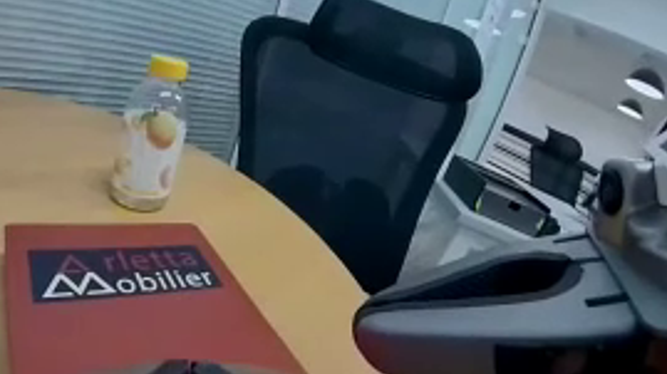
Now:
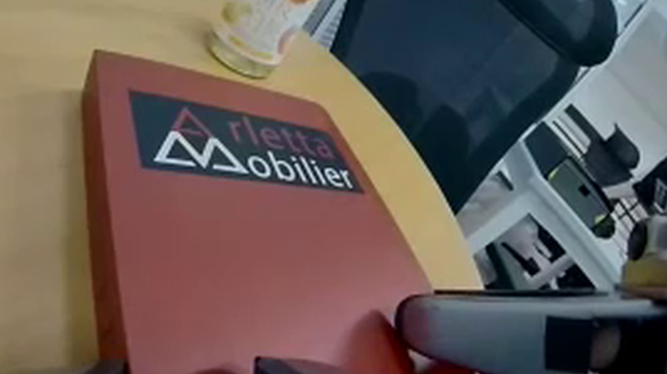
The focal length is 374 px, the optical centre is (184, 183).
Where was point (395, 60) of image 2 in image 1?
[298, 154]
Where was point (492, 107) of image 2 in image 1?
[403, 165]
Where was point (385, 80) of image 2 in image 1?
[291, 174]
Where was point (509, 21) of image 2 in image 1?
[381, 90]
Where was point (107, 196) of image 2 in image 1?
[2, 326]
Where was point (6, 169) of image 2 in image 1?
out of view
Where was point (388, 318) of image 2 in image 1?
out of view
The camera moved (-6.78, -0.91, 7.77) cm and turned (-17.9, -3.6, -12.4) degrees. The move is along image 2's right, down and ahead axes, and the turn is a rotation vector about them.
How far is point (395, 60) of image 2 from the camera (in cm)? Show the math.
Same point in image 1: (298, 154)
Lens distortion: too large to triangulate
Depth by eye ≈ 57.9 cm
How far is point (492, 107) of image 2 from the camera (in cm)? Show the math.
Same point in image 1: (403, 165)
Lens distortion: too large to triangulate
Depth by eye ≈ 56.2 cm
